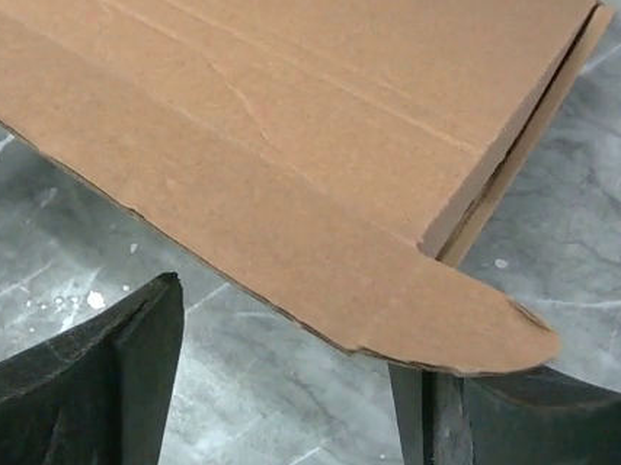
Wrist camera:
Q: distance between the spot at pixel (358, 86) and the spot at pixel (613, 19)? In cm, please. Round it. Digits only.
14
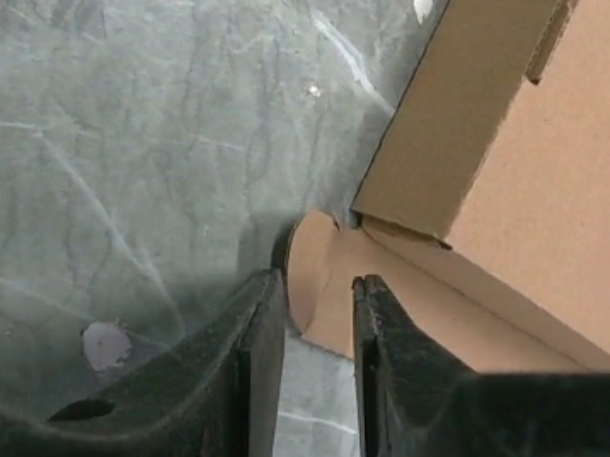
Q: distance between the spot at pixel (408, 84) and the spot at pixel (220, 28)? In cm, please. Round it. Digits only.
5
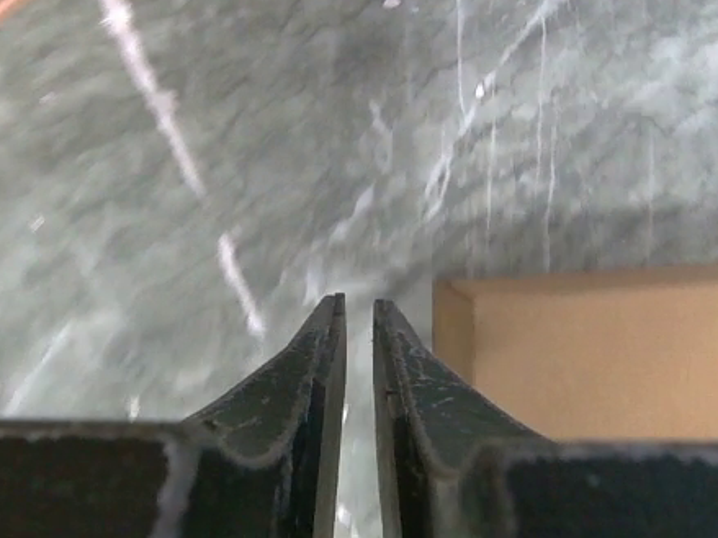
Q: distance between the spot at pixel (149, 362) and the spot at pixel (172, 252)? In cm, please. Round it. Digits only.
3
